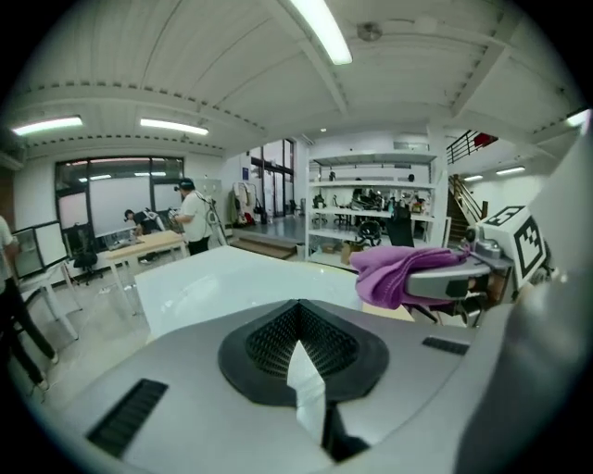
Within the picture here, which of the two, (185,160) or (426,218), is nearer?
(426,218)

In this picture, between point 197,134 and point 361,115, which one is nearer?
point 361,115

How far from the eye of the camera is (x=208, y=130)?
2.517m

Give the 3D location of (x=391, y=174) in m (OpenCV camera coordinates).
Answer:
(5.060, -3.111, 6.326)

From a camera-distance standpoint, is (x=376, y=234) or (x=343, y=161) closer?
(x=376, y=234)

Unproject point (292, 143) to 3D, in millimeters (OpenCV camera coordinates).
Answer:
(-198, -4044, 5671)

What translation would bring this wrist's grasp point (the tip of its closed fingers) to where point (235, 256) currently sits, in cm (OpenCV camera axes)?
(-17.0, 1.2, 24.2)

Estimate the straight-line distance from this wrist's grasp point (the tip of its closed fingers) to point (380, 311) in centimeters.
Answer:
54.0

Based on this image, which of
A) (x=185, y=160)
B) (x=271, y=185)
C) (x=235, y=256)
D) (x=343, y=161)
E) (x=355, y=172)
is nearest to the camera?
(x=235, y=256)

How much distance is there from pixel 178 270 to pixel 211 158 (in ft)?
15.802

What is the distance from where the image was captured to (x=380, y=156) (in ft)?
5.882

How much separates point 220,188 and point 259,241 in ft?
6.409

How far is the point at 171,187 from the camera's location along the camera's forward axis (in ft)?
9.999

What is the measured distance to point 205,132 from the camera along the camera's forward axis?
1.989 metres

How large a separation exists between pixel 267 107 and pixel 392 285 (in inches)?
122.39

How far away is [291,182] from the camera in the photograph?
20.485 ft

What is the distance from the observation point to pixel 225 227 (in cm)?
435.5

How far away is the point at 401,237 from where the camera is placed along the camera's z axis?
1.268 metres

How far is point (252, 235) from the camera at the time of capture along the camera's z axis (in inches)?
156.93

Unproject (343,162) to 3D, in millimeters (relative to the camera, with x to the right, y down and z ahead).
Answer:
(842, -1272, 2308)

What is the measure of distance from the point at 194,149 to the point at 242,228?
2854 millimetres

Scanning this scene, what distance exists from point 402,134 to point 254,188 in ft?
24.394

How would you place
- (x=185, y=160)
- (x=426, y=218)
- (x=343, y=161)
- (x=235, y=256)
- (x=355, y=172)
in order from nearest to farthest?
(x=235, y=256), (x=426, y=218), (x=343, y=161), (x=185, y=160), (x=355, y=172)

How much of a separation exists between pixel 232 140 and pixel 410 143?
7.785 meters

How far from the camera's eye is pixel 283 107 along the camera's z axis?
2.074 m

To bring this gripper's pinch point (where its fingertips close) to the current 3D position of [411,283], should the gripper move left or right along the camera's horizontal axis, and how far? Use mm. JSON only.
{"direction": "right", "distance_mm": 110}

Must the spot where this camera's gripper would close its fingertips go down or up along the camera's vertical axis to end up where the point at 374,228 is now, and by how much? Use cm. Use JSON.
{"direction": "up", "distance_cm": 11.9}
